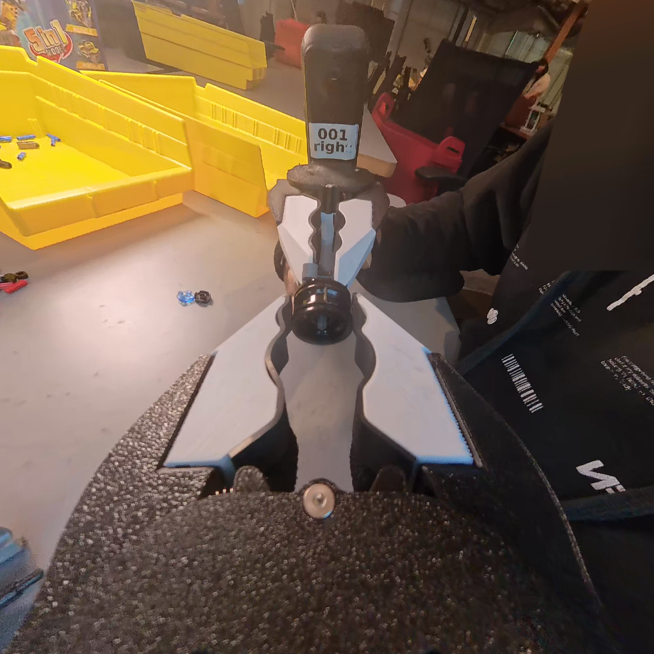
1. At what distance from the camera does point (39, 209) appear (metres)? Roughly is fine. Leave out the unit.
0.24
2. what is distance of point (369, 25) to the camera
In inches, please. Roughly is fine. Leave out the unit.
132
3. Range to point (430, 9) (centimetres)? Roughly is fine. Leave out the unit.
419
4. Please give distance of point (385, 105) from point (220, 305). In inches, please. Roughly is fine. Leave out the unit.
51
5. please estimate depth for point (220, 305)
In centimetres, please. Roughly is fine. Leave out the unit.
28
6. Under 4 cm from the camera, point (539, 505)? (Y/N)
N
